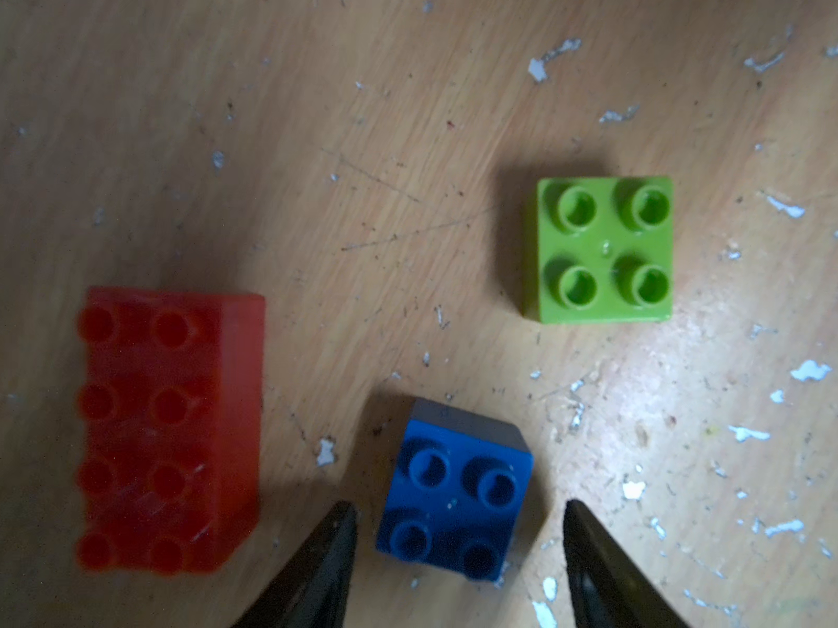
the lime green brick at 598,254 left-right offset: right by 3 cm
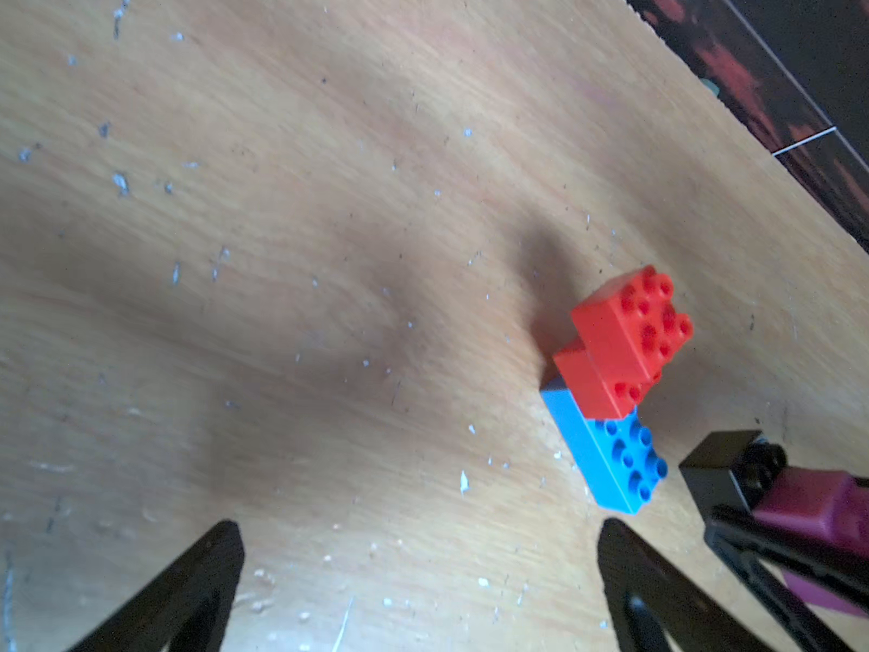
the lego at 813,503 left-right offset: right by 14 cm
